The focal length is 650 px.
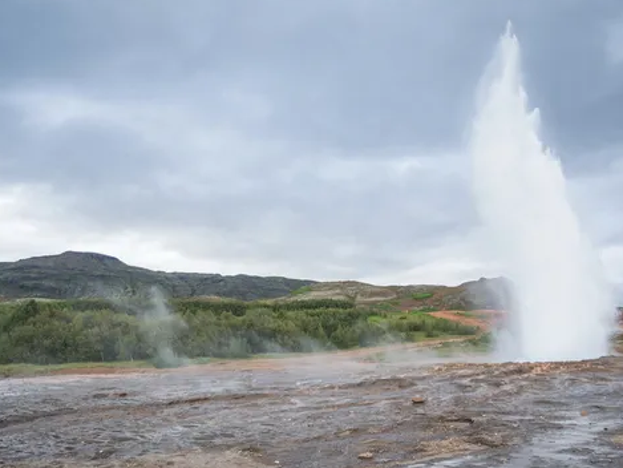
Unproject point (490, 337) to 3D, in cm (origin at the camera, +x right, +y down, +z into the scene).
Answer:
(1081, 622, 3859)

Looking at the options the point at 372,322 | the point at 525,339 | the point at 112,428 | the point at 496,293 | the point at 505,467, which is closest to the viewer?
the point at 505,467

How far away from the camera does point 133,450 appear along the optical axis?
11.0 metres

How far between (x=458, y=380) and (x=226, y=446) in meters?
10.4

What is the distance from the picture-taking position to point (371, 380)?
21083mm

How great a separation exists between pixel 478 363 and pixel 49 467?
61.7ft

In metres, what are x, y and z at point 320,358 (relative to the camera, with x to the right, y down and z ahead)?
(0.52, 6.75, 35.18)

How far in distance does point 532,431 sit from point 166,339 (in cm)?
2839

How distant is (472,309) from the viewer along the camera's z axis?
77.3 m

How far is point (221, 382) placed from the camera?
23.6 m

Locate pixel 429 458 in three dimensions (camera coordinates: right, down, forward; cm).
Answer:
(165, 312, 897)

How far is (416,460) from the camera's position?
885 centimetres

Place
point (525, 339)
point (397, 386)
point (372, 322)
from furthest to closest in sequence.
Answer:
point (372, 322) > point (525, 339) > point (397, 386)

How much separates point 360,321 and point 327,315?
2487mm

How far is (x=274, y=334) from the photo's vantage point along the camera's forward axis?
1644 inches

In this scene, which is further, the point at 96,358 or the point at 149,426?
the point at 96,358

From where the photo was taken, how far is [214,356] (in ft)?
121

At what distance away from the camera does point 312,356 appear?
3633 cm

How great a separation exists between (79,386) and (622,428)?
1848 centimetres

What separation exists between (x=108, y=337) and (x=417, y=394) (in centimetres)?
2333

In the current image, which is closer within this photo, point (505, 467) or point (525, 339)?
point (505, 467)

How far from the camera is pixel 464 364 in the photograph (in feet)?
82.4

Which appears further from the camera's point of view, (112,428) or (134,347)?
(134,347)
